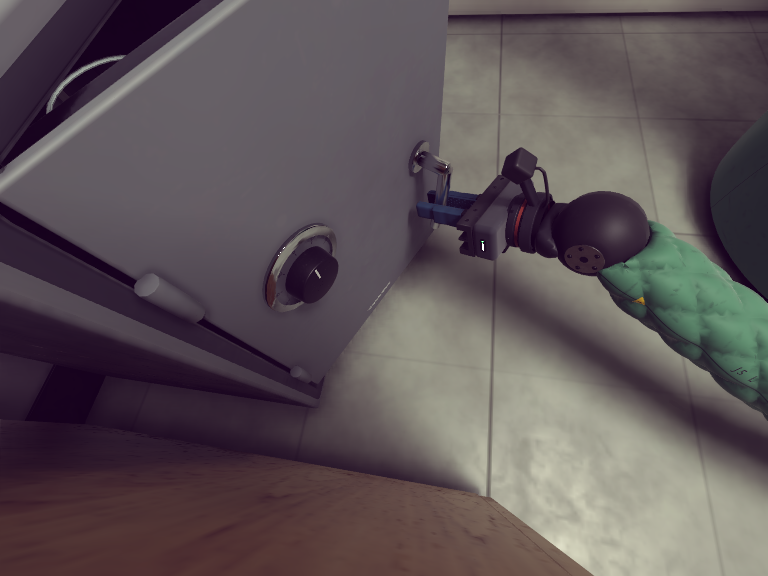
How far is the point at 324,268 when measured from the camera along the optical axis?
1.097 ft

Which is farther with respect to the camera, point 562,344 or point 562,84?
point 562,84

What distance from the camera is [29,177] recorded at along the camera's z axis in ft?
0.47

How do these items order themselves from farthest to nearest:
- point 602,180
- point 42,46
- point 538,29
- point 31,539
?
point 538,29 > point 602,180 > point 42,46 > point 31,539

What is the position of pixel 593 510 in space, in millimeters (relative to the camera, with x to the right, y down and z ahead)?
(299, 318, 501)

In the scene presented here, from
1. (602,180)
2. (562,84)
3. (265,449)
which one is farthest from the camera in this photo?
(562,84)

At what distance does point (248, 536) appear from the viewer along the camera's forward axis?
16.7 centimetres

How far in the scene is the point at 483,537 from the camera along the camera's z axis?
0.24 meters

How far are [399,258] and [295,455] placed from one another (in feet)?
1.19

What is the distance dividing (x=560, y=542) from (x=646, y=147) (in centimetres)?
77.1

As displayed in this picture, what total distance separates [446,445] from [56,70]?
0.58 metres

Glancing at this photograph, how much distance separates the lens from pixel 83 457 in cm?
29.4

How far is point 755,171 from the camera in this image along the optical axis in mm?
571

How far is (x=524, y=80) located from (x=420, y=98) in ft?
2.15

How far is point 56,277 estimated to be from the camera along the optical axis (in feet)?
0.53

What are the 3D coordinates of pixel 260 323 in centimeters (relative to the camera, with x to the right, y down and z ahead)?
(-12.0, 3.5, 34.2)

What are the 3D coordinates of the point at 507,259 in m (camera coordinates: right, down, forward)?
(0.237, -0.055, 0.673)

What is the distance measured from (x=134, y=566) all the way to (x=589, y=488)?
23.01 inches

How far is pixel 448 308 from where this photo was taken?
644mm

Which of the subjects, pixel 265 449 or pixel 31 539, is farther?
pixel 265 449

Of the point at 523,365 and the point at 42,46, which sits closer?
the point at 42,46

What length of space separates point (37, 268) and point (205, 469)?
0.835 feet

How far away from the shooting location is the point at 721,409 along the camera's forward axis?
0.54 meters
